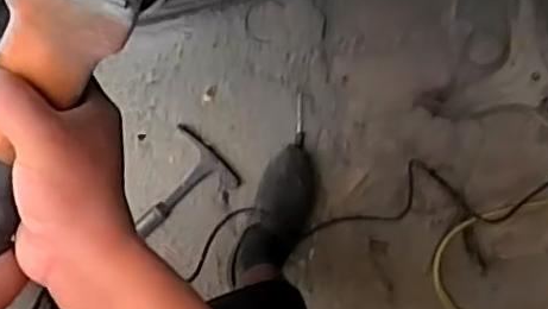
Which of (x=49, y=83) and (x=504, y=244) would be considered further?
(x=504, y=244)

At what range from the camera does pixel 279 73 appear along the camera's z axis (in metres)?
1.332

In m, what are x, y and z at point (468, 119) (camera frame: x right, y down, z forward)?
(0.375, -0.070, 1.421)

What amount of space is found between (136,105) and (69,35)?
900 millimetres

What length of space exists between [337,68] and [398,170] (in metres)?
0.226

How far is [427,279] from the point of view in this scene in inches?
57.23

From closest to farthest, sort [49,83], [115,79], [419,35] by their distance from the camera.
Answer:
[49,83], [115,79], [419,35]

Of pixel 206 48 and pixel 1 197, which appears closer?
pixel 1 197

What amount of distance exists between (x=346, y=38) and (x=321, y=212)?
0.333m

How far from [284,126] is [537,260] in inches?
22.94

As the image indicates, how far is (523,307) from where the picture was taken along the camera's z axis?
4.893 feet

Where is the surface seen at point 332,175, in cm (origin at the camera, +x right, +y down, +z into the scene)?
(10.9, 3.8, 138.3)

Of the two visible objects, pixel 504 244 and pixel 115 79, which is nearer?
pixel 115 79

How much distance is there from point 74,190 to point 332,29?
3.363 ft

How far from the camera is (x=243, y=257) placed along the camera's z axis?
1.271 meters

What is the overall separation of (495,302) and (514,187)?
0.237 metres

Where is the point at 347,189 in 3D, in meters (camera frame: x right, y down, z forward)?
(0.139, 0.065, 1.395)

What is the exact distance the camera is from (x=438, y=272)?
4.778ft

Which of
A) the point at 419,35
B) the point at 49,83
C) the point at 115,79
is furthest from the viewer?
the point at 419,35

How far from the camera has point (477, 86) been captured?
1.415 metres

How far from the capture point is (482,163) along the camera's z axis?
4.698 ft

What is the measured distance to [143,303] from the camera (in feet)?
1.260

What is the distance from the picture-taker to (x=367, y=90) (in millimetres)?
1374
